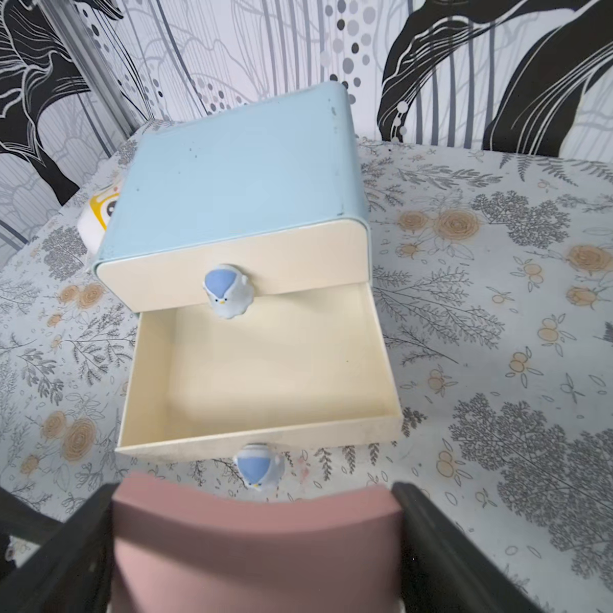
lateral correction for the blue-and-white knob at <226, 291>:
left
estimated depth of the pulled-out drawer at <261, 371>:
10 inches
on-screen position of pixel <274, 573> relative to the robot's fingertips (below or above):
below
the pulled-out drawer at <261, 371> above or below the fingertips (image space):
above
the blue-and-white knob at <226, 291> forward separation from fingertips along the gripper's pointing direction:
5 inches
